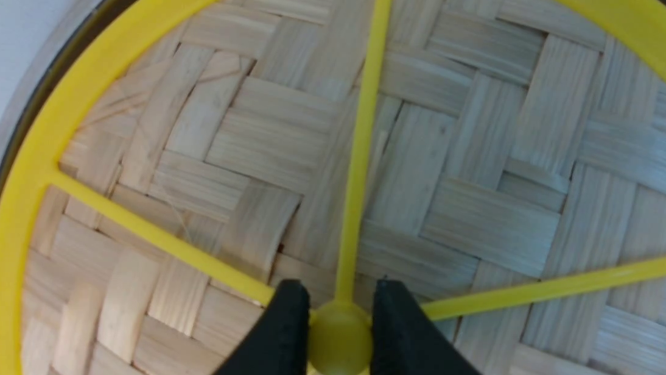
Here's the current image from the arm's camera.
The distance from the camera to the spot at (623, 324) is 0.111 metres.
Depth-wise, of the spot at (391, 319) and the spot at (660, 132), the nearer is the spot at (391, 319).
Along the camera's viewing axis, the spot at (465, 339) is 0.110 metres out.
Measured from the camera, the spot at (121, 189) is 0.127 metres away.
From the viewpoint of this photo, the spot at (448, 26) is 0.129 metres away.
